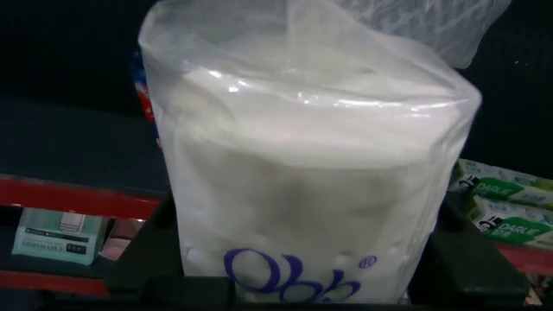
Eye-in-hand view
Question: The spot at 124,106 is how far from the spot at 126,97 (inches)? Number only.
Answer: 0.6

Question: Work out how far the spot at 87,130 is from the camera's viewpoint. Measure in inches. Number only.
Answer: 16.6

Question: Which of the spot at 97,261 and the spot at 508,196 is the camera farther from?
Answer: spot at 97,261

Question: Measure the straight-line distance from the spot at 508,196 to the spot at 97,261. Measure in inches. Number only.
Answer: 33.5

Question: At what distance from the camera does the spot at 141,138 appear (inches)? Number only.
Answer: 16.9

